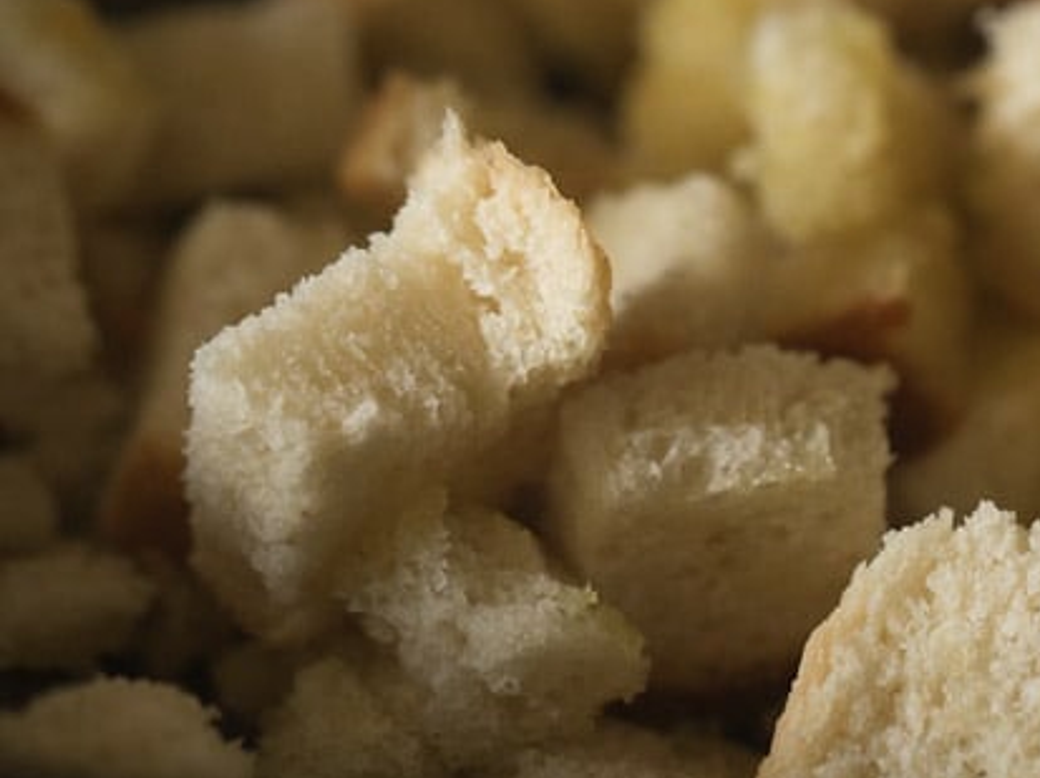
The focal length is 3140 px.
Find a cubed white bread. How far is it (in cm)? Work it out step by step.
Location: (386, 376)
Edge pixels: (200, 567), (562, 200)
Size in pixels = sqrt((562 - 200)**2 + (567 - 200)**2) = 515 px
Actual size ~ 2.6 cm
Distance from the camera = focal length * actual size / size in pixels = 3140 * 2.6 / 515 = 15.9 cm
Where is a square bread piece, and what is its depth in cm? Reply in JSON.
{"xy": [1023, 706], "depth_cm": 14.9}
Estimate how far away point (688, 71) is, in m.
0.20
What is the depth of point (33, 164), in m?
0.18
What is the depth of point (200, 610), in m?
0.17
